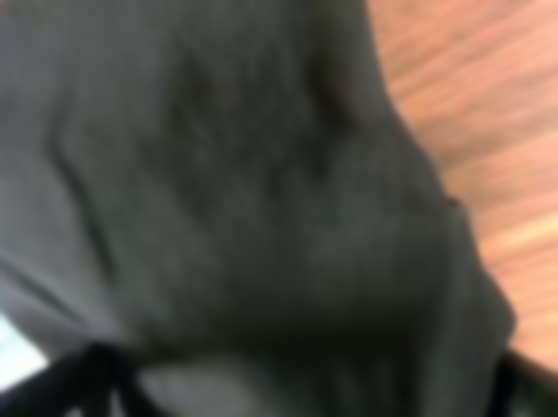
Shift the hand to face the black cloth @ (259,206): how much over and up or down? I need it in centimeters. left by 1.2 and up by 2.8
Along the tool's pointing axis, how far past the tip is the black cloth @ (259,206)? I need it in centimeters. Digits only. 2.8
